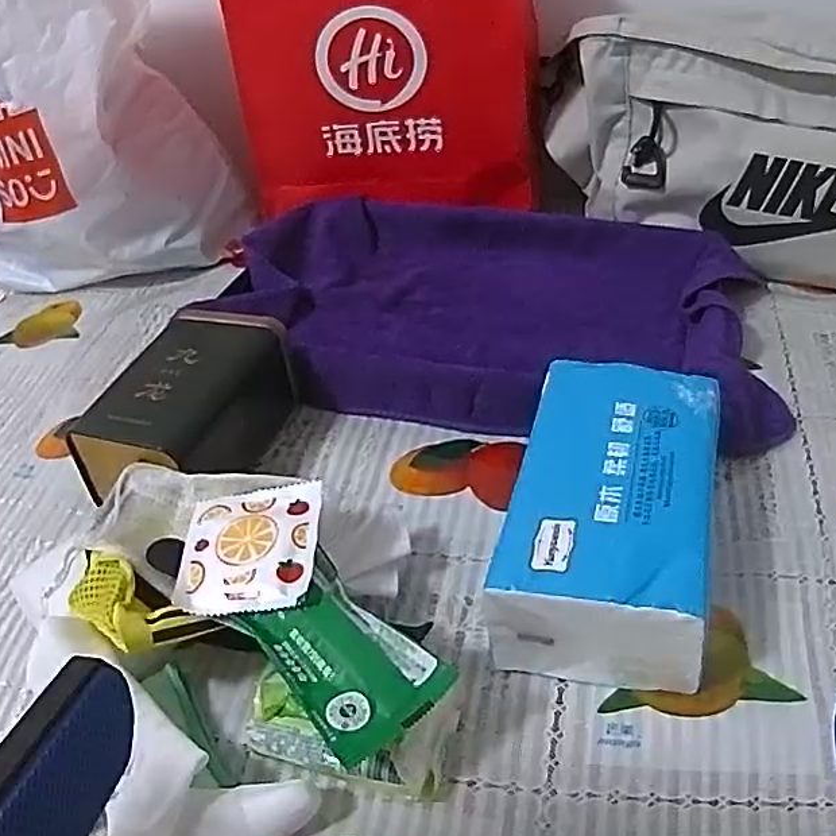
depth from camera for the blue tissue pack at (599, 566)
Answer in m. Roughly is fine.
0.32 m
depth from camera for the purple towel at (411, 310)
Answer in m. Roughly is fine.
0.57 m
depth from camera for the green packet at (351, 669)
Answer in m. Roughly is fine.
0.30 m
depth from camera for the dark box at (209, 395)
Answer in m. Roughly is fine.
0.41 m
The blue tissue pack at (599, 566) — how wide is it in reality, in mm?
83 mm
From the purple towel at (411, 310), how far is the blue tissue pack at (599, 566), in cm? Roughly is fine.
30 cm
